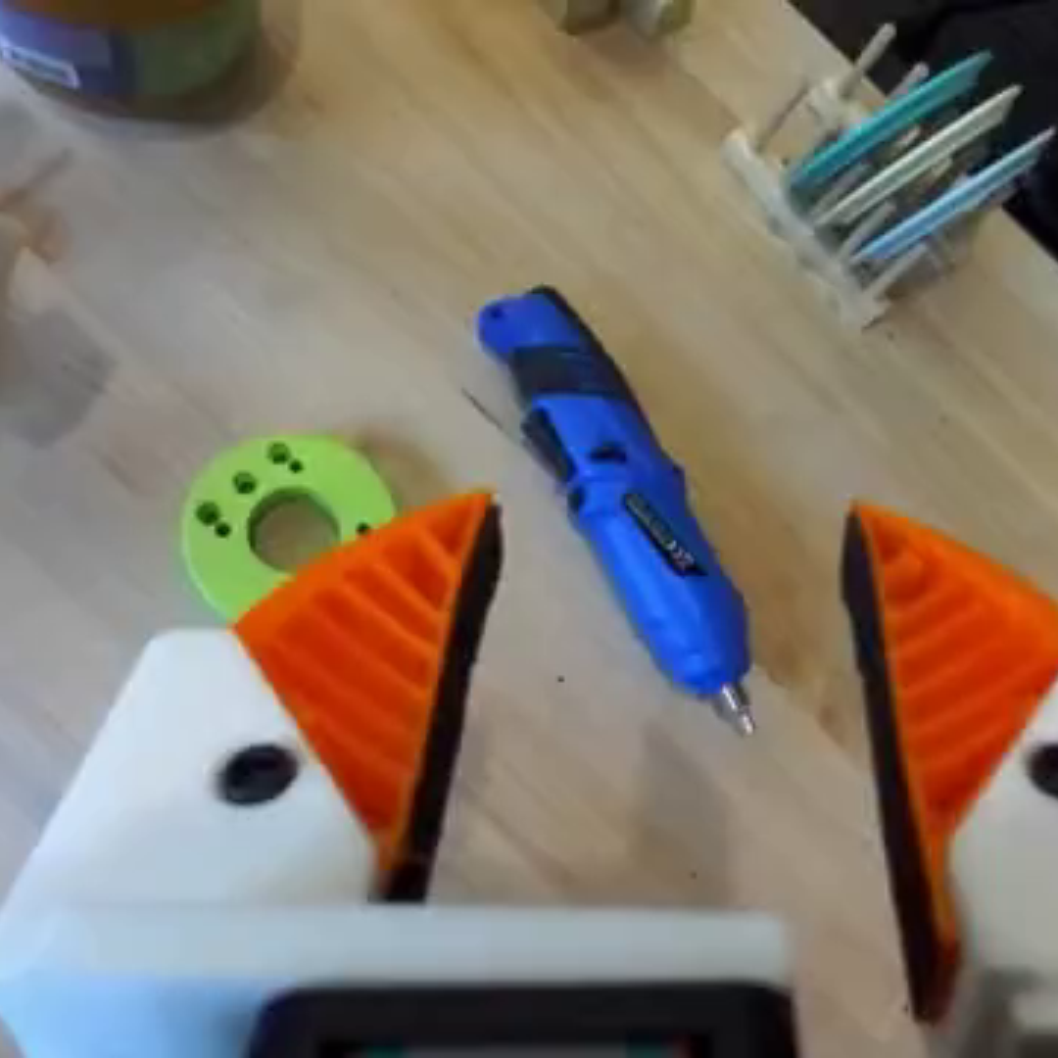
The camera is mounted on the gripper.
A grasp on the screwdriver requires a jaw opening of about 5 cm.
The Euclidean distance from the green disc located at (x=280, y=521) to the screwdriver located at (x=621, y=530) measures 15 cm.
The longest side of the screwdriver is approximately 22 cm.
